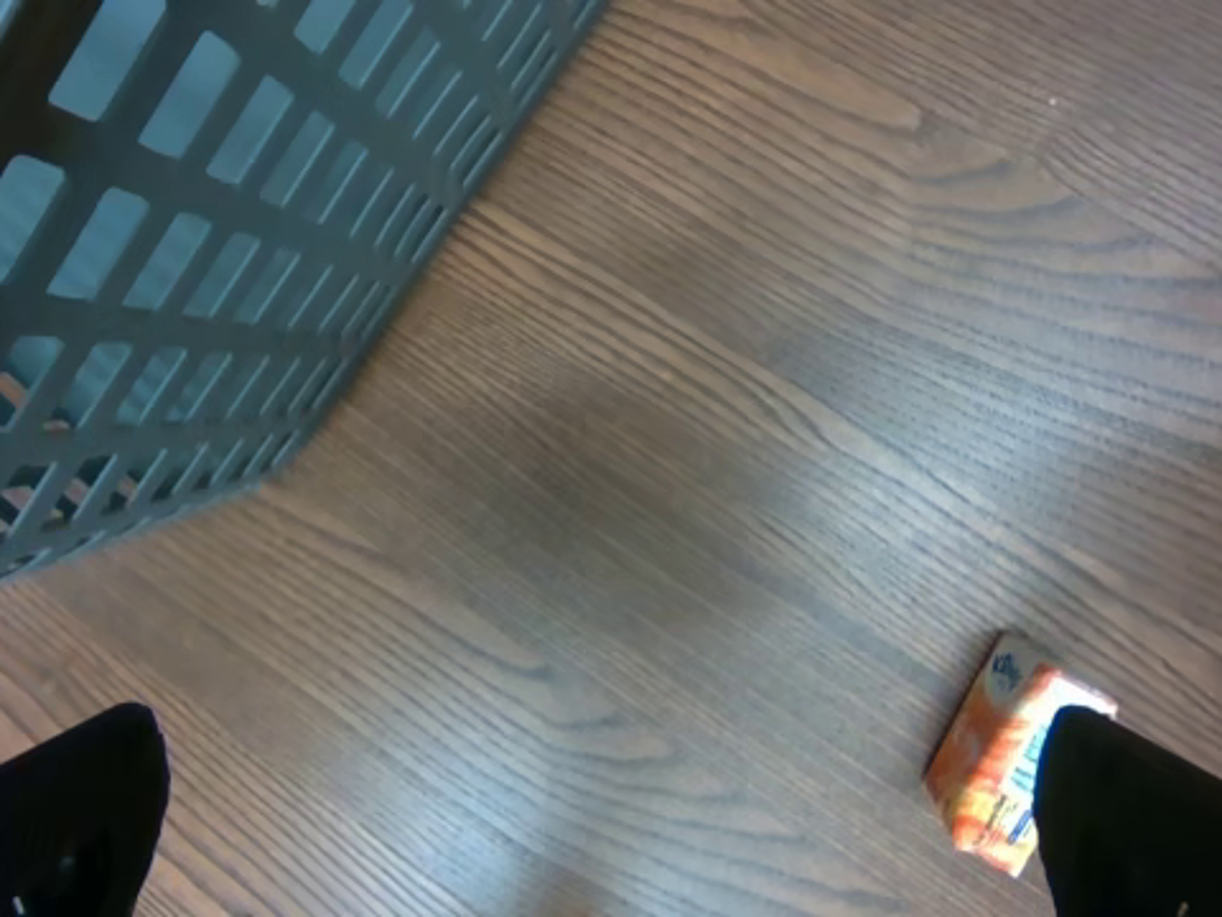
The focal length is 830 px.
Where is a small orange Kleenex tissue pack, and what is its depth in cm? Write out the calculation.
Location: (983, 765)
Edge pixels: (957, 846), (1060, 670)
Span in the image = sqrt((1060 - 957)**2 + (846 - 670)**2) = 204 px
Real span ~ 7.5 cm
Depth = focal length * real span / span in the image = 830 * 7.5 / 204 = 30.5 cm
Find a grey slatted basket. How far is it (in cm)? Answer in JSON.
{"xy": [85, 345], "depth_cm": 18.6}
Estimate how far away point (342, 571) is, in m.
0.387
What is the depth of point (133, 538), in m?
0.405
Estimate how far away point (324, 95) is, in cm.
20.6
